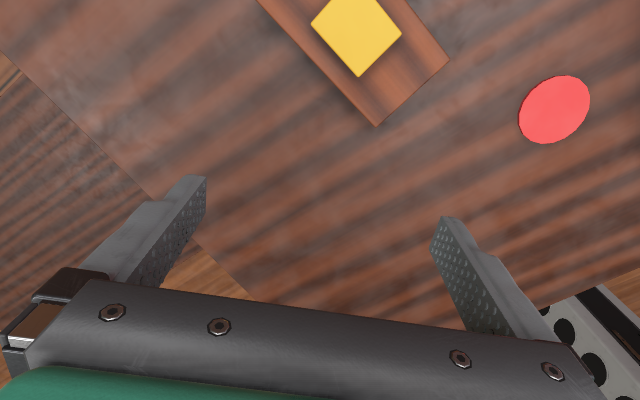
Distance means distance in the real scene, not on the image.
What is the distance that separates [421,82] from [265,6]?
0.153m

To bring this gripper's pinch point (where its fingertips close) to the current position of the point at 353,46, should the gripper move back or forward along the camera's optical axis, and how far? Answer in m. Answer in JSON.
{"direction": "forward", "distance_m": 0.124}

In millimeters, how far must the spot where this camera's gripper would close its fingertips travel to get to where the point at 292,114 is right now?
221

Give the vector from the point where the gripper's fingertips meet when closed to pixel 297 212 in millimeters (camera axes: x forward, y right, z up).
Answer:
(250, -29, -8)

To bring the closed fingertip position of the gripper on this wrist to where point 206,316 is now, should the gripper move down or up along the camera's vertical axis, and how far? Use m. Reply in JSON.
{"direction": "down", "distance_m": 0.017}

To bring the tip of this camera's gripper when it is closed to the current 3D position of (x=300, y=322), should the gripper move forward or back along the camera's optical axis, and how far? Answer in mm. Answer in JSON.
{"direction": "back", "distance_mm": 92}

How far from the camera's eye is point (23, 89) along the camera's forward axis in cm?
105.1

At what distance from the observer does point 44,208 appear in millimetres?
1242

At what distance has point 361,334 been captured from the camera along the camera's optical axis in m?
0.073

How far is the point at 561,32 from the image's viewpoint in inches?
12.74

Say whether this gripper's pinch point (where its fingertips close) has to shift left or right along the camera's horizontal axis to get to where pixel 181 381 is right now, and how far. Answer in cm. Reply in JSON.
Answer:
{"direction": "left", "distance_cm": 2.5}

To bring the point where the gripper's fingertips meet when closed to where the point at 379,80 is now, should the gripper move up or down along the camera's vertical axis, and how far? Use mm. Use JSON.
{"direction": "up", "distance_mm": 117}

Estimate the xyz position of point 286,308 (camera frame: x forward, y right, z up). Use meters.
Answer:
(0.076, -0.007, -0.024)

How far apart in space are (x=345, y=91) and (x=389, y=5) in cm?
7.8

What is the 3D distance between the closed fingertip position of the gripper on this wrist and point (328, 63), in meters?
0.195

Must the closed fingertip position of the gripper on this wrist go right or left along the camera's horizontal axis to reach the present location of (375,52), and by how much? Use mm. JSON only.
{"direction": "right", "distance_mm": 46}

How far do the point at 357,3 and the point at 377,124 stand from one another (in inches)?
4.20

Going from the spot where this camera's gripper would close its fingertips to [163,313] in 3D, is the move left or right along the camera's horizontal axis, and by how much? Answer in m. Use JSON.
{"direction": "left", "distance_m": 0.033}

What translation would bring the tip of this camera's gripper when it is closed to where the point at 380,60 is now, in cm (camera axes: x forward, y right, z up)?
(14.4, 5.3, 13.3)

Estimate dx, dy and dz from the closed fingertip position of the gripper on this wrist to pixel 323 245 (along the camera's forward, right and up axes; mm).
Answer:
(272, 3, -51)
